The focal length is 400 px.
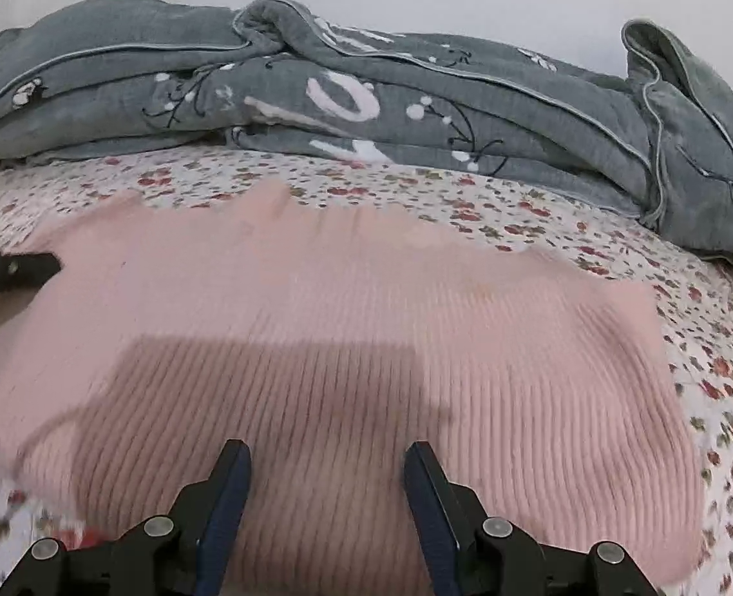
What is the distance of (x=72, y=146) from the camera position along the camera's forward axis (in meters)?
0.50

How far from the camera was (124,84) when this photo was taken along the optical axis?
44.0 cm

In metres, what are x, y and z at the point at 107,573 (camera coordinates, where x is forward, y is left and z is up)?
(0.051, 0.050, -0.052)

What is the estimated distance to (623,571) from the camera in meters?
0.05

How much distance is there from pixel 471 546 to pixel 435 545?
0.01 m

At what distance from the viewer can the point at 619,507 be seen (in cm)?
9.4

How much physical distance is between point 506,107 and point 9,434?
55.4cm

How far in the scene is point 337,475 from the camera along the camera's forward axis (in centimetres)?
10.7

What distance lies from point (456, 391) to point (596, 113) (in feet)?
1.68

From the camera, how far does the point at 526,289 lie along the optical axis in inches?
7.24

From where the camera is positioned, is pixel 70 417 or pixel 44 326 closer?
pixel 70 417

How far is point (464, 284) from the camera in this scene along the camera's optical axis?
18.9 centimetres

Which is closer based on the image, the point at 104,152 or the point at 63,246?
the point at 63,246

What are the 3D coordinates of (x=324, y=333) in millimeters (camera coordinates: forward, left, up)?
(152, 16, -13)

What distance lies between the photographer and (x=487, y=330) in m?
0.16

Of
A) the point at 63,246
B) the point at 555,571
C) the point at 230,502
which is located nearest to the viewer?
the point at 555,571

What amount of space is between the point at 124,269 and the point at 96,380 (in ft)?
0.24

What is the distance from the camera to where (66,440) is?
0.322 feet

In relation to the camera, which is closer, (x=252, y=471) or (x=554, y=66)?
(x=252, y=471)

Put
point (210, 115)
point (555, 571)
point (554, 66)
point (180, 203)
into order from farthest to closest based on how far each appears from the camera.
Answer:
point (554, 66), point (210, 115), point (180, 203), point (555, 571)

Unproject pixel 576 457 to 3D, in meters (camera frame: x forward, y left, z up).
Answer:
(0.111, -0.071, -0.050)

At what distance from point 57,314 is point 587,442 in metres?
0.22

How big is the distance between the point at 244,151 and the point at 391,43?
0.30 m
